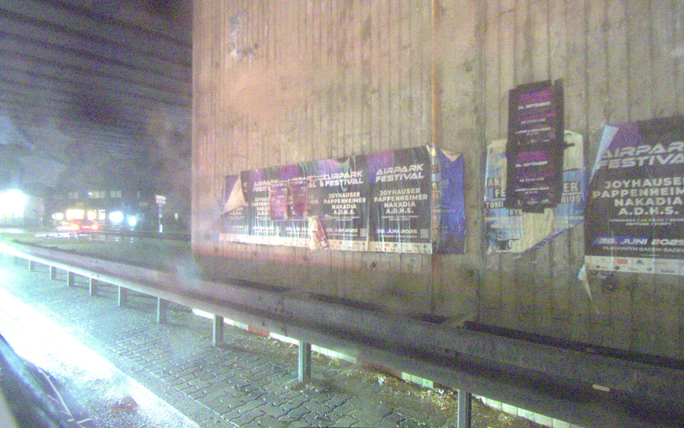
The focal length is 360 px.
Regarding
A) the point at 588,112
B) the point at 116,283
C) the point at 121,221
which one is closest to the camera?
the point at 588,112

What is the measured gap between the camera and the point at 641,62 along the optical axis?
6.53ft

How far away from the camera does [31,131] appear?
1438cm

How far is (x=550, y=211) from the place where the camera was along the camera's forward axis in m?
2.27

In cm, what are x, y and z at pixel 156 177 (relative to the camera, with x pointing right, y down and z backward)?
(-1630, -307, -3216)

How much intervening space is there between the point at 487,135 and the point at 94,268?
553 centimetres

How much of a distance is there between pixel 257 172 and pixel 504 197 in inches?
105

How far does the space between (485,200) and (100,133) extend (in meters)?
16.9

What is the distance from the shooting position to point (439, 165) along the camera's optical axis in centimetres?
276

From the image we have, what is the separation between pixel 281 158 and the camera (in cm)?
384

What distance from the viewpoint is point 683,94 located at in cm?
187

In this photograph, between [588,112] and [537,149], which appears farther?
[537,149]

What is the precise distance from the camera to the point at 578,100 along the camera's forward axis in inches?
85.2

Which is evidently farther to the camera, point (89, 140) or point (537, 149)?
point (89, 140)

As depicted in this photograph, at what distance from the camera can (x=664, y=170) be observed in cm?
192

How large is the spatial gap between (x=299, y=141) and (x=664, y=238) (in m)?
2.93

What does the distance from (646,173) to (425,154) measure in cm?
131

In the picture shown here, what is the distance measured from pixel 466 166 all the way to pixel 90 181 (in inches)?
2732

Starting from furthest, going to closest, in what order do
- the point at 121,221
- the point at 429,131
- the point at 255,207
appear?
1. the point at 121,221
2. the point at 255,207
3. the point at 429,131

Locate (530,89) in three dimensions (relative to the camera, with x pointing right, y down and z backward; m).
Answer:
(1.27, -0.79, -2.33)

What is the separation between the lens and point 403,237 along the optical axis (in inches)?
115

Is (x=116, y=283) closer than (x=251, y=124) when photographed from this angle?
No

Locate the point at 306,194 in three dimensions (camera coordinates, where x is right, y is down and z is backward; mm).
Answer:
(-302, -185, -3613)
